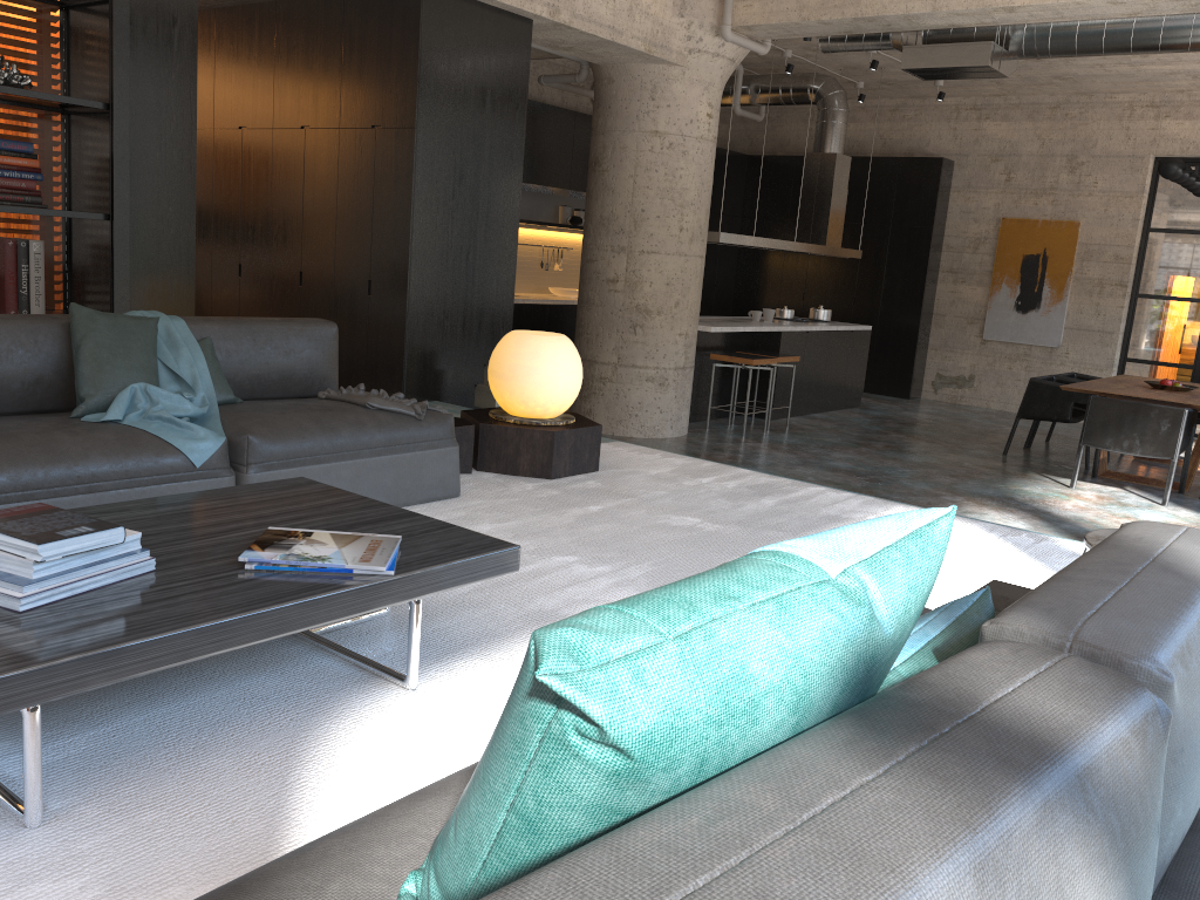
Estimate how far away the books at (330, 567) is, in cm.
240.2
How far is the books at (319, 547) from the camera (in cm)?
240.4
